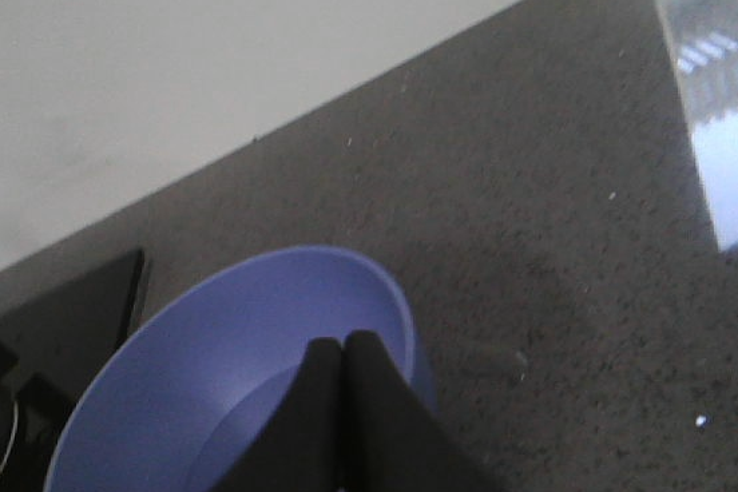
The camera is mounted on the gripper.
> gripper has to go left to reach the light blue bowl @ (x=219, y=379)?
Yes.
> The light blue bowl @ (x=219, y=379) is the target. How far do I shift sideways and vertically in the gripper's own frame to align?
Left 2.2 inches; down 4.4 inches.
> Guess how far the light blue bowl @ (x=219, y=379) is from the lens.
About 12.0 inches.
